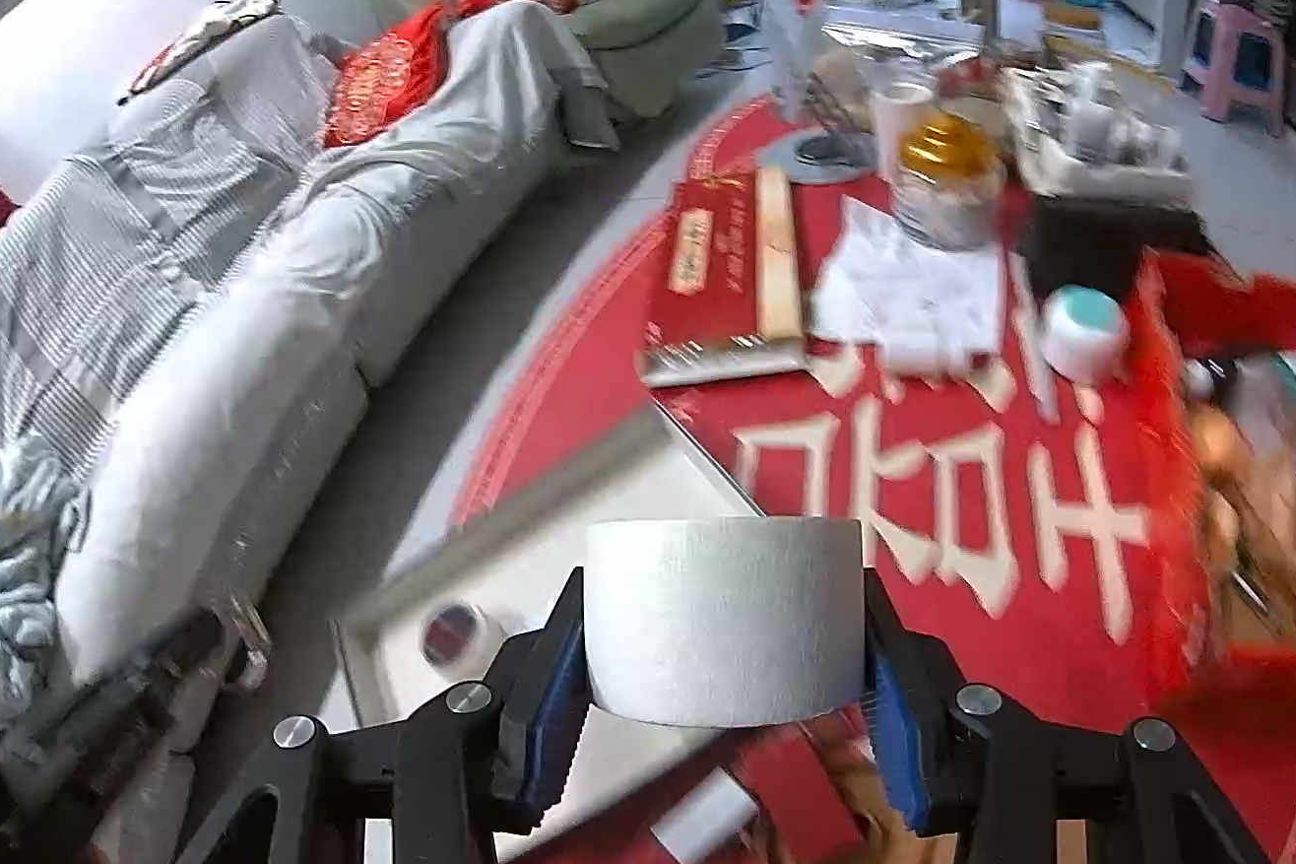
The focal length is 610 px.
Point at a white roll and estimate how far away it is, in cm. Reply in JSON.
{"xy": [725, 611], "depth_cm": 8.0}
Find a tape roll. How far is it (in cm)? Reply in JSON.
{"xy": [459, 631], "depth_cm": 33.5}
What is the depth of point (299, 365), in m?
0.809
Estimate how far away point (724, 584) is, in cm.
8.1
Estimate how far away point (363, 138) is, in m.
1.159
